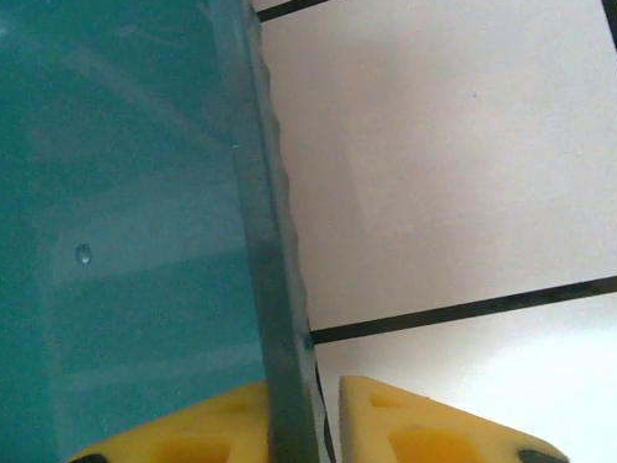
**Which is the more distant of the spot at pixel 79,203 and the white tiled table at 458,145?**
That would be the spot at pixel 79,203.

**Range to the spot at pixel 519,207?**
Close to 13.1 centimetres.

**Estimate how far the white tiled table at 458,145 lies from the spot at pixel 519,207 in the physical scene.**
Around 2.3 centimetres, point to point.

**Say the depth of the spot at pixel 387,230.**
The spot at pixel 387,230 sits about 13.8 centimetres away.

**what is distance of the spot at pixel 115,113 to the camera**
I'd estimate 16.3 centimetres.

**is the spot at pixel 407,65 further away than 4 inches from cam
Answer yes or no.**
Yes.

